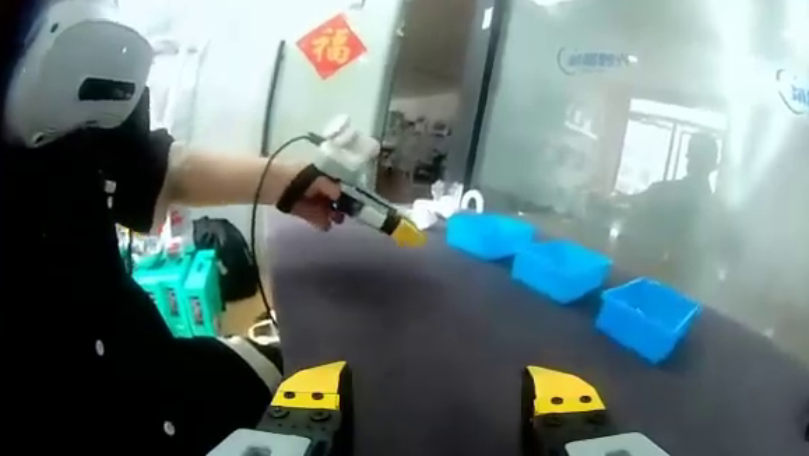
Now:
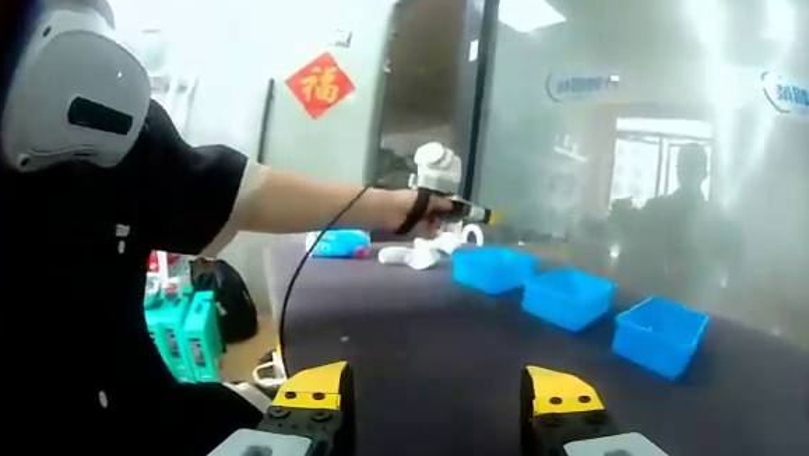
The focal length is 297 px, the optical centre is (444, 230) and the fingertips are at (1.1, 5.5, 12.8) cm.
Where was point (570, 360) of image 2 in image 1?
[553, 330]
